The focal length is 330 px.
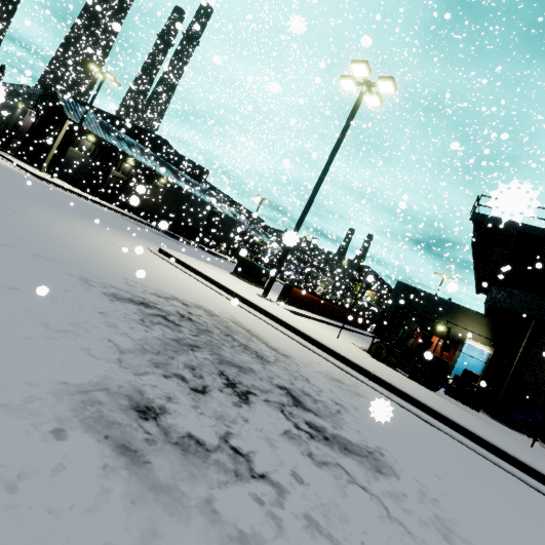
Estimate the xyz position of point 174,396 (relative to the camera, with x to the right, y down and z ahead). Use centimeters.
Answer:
(-89, 114, 311)

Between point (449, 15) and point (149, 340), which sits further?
point (449, 15)

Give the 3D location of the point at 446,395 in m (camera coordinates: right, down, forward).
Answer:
(6.29, 4.42, 11.69)

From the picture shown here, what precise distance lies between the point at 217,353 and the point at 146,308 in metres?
1.48

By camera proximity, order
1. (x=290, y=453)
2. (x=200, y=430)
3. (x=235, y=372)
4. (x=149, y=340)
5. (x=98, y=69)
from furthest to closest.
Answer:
(x=98, y=69) → (x=235, y=372) → (x=149, y=340) → (x=290, y=453) → (x=200, y=430)

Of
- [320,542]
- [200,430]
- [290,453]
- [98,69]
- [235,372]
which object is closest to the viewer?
[320,542]

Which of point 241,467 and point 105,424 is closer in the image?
point 105,424

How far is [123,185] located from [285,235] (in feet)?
131

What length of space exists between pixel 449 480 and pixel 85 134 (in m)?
43.2

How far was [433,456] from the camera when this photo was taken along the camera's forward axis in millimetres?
4883

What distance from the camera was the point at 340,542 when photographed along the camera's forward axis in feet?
7.34

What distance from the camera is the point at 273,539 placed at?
2036mm

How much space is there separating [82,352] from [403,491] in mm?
3446

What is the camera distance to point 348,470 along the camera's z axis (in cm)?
326

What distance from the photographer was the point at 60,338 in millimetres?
3208

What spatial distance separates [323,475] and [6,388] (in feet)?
8.33

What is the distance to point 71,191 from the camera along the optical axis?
82.0ft

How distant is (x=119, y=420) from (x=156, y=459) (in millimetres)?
423

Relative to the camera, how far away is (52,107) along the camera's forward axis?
109 feet

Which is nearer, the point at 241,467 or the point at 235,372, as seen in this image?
the point at 241,467

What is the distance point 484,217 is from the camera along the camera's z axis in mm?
14702

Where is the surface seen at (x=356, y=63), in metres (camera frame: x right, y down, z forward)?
(3.28, -8.15, 12.34)

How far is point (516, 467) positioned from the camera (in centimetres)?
614
